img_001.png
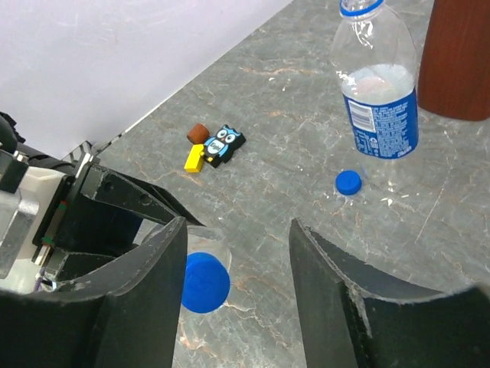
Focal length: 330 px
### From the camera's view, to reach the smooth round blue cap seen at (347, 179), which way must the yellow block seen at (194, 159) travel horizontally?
right

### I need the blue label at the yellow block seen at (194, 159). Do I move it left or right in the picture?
left

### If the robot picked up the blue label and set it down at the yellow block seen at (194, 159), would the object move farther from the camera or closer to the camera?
farther

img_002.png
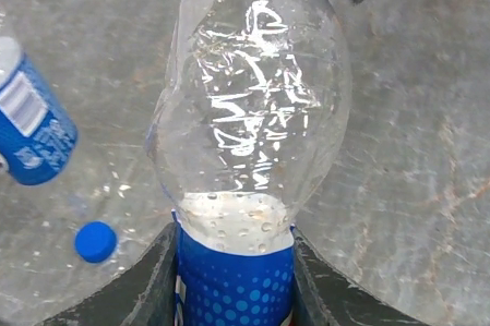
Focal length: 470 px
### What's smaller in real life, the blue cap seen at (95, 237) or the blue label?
blue cap

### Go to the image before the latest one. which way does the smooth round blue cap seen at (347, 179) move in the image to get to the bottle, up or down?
up

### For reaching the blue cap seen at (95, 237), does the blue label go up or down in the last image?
down

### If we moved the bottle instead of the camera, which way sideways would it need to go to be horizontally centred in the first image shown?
left

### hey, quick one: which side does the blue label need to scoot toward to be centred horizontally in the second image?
right

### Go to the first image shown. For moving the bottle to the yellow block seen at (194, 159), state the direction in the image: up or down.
down

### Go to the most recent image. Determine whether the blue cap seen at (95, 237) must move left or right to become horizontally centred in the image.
right

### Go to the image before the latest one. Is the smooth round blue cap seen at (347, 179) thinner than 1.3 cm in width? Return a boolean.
false

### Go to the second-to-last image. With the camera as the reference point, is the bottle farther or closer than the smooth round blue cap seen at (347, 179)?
closer

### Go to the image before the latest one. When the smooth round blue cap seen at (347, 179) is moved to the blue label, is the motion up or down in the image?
up

